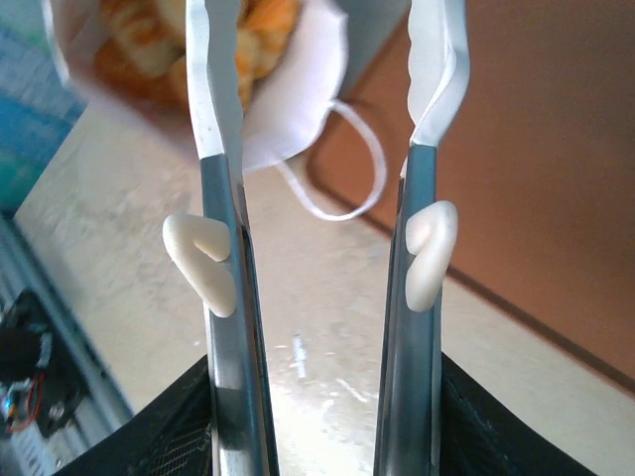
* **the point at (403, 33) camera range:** 35.5 cm
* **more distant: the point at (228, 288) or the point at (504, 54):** the point at (504, 54)
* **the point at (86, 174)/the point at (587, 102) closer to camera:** the point at (587, 102)
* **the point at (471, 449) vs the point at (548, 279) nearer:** the point at (471, 449)
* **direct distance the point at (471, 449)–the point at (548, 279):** 21.3 cm
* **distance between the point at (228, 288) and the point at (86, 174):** 55.6 cm
